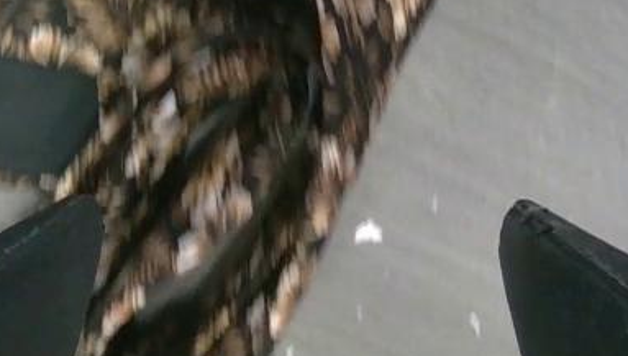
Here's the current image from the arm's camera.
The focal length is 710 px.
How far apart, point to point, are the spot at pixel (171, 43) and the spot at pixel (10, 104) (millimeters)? About 57 mm
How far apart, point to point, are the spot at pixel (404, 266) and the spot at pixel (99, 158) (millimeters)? About 124 mm
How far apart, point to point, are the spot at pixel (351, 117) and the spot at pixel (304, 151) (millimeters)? About 19 mm
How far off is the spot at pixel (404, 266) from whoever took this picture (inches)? About 11.0 in
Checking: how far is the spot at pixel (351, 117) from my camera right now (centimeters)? About 19.4 cm
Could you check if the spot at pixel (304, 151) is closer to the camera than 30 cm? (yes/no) Yes
